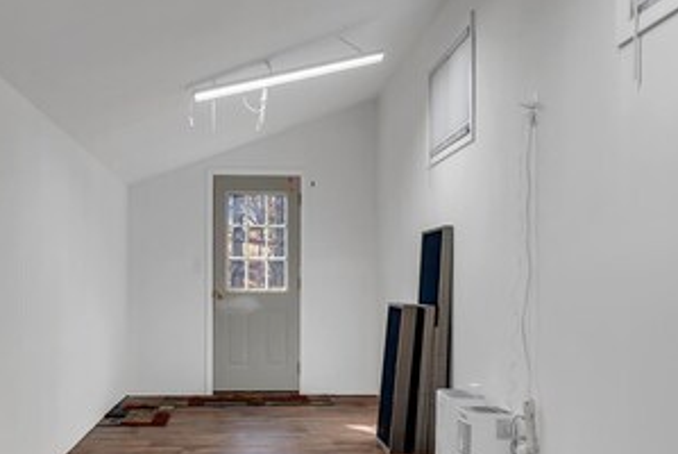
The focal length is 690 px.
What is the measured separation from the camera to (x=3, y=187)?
317cm

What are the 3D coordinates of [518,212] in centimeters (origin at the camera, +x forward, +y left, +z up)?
(348, -85, 7)

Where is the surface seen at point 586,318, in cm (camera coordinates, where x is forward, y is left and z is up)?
(283, -95, -37)

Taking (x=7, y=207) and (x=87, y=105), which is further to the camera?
(x=87, y=105)

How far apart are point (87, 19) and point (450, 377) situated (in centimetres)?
303

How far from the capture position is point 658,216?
2386mm

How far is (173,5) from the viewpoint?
313 centimetres

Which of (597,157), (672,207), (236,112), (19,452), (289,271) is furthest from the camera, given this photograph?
(289,271)

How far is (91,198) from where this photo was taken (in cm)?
511

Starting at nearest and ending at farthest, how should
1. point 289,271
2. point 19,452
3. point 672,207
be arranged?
point 672,207
point 19,452
point 289,271

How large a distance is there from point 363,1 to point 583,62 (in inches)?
64.8

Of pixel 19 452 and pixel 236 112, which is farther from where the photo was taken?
pixel 236 112

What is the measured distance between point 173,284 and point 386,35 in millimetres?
3257

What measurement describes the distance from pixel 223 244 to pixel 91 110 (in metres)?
2.99

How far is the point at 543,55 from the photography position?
129 inches

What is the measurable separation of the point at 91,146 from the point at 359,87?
2.58 meters

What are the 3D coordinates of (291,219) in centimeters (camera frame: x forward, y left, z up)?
(700, 51, 7)

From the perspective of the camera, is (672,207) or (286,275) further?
(286,275)

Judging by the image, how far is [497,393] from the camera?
371 cm

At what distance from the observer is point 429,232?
4899 millimetres

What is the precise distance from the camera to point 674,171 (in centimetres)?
231

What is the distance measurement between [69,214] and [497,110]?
2720 millimetres

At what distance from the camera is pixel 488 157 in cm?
392
